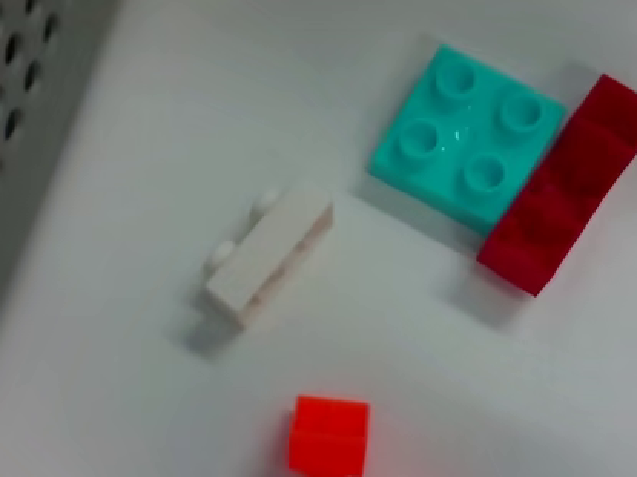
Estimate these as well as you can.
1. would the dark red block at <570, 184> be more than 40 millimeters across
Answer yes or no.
no
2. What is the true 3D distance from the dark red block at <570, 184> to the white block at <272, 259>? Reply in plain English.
I'd say 65 millimeters.
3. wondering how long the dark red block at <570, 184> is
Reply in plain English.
49 millimeters.
